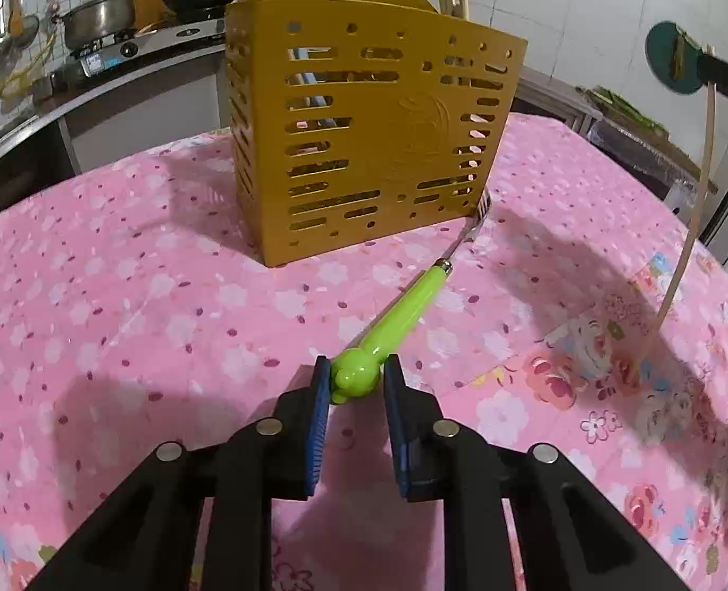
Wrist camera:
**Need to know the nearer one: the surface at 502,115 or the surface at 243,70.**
the surface at 243,70

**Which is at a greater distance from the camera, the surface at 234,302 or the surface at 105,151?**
the surface at 105,151

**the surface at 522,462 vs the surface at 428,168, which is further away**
the surface at 428,168

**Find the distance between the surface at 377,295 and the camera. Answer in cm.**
16.1 cm

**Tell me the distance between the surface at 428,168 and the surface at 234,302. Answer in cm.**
12.3 cm

